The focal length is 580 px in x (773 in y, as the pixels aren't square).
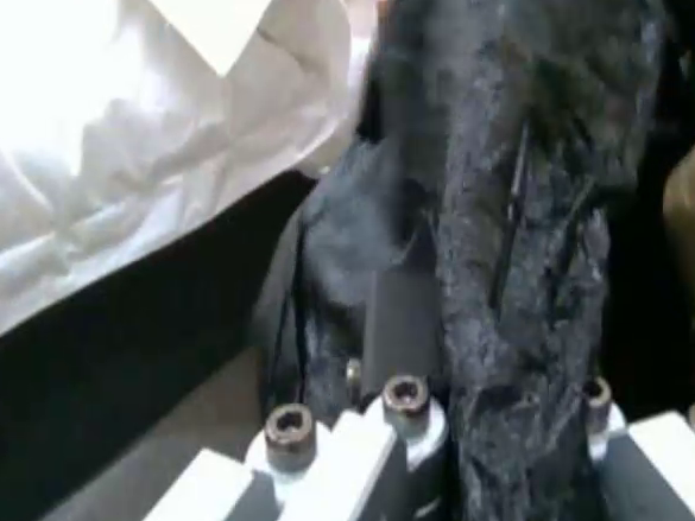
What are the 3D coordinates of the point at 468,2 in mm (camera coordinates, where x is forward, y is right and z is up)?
(113, 24, 38)

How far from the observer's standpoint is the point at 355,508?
0.076 meters

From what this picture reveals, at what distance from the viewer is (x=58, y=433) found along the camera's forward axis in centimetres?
43.5

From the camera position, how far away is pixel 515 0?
10.3cm

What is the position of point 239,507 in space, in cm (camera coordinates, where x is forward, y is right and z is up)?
(8.0, -1.4, -2.5)

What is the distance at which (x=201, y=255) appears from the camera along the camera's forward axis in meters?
0.540

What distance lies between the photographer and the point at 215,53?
39.7 cm

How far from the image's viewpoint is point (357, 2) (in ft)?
2.316

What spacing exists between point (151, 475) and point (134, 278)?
132mm

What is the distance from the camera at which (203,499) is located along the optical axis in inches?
3.15

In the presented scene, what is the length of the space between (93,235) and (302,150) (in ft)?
0.641

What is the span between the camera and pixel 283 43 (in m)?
0.505

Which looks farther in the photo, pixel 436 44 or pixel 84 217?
pixel 84 217

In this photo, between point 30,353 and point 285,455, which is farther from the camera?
point 30,353

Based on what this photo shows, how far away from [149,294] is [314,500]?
0.443m

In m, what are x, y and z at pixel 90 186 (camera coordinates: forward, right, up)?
(0.400, -0.168, 0.037)

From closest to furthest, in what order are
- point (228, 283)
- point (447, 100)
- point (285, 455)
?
point (285, 455), point (447, 100), point (228, 283)

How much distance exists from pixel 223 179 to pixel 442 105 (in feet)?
1.291

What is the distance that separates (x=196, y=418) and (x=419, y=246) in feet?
1.566

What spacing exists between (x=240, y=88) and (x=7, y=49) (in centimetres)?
17.5

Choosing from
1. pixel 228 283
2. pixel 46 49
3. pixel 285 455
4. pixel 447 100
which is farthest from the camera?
pixel 228 283

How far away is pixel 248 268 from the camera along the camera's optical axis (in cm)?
60.0

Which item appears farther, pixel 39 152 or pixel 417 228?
pixel 39 152
